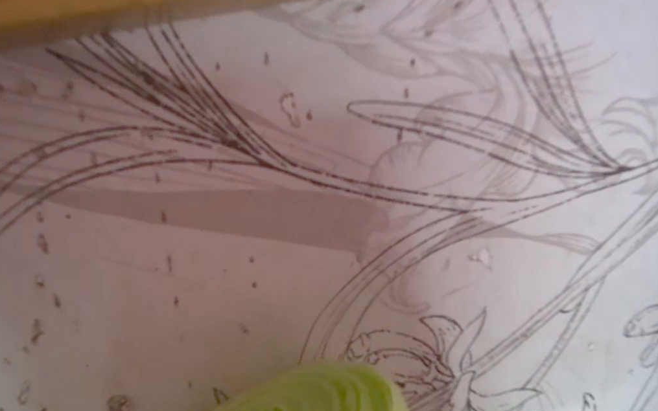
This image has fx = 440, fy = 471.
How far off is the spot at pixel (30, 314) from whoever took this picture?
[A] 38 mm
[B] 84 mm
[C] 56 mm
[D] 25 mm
B
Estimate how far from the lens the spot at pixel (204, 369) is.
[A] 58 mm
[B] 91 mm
B
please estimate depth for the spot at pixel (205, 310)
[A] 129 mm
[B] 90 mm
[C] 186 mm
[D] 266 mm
B
